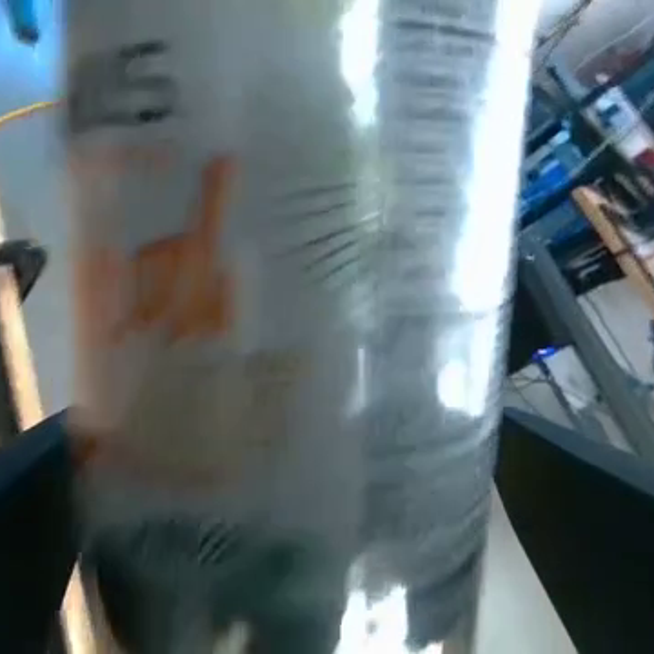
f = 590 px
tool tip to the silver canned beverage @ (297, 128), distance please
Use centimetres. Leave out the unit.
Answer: 6.4
